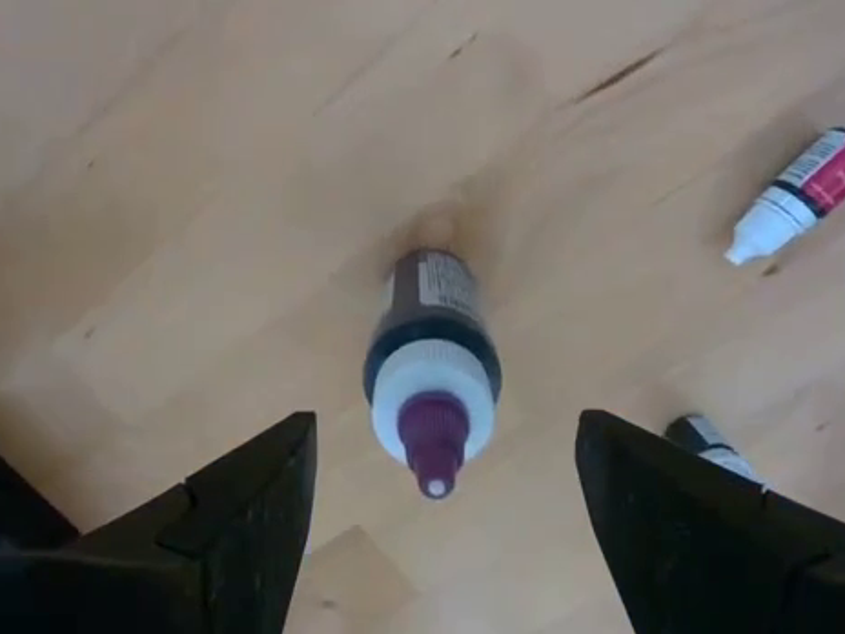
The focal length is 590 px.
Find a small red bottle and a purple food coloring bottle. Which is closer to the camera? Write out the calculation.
Small red bottle: at (807, 188), depth ≈ 18.6 cm
Purple food coloring bottle: at (428, 367), depth ≈ 13.5 cm
Depths: 13.5 < 18.6
Answer: purple food coloring bottle
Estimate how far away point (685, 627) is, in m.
0.074
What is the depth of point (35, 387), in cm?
24.1
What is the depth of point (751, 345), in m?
0.234
